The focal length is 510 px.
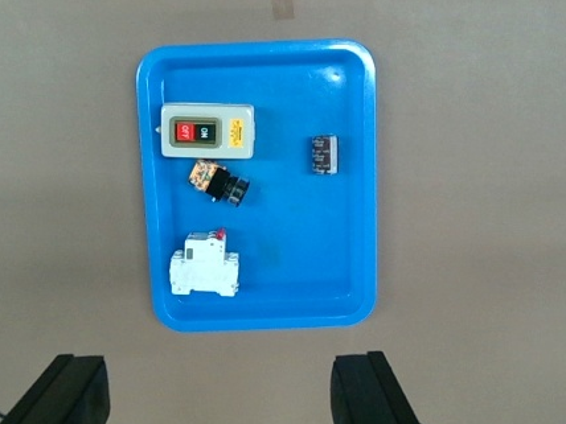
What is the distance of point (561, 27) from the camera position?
1.946 feet

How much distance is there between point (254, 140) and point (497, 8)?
315 mm

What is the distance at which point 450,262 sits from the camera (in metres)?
0.648

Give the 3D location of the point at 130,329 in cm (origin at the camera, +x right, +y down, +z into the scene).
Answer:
(-19.4, 14.9, 64.4)

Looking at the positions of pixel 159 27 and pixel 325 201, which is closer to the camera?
pixel 159 27

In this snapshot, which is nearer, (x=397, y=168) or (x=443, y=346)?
(x=397, y=168)

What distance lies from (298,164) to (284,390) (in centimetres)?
29.5

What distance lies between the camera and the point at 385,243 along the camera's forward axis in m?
0.638

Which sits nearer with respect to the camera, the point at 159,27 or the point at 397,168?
the point at 159,27

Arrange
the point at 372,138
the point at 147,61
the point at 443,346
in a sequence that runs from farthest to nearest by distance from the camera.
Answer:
the point at 443,346
the point at 372,138
the point at 147,61

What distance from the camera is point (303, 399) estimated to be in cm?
67.9

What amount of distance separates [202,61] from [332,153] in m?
0.179

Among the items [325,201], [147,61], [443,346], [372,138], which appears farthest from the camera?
[443,346]

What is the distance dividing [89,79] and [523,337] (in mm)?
623

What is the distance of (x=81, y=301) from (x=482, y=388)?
0.526 m

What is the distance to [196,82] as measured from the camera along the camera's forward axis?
1.911 feet

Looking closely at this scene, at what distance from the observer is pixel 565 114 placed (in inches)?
24.23

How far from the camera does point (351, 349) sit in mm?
667

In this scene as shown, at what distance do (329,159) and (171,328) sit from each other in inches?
10.83

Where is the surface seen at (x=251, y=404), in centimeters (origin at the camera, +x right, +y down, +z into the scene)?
(-4.1, 25.1, 67.6)

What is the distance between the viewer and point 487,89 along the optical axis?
604 mm

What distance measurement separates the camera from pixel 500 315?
2.190 feet

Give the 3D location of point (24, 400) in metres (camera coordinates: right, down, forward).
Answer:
(-0.090, 0.066, 0.175)
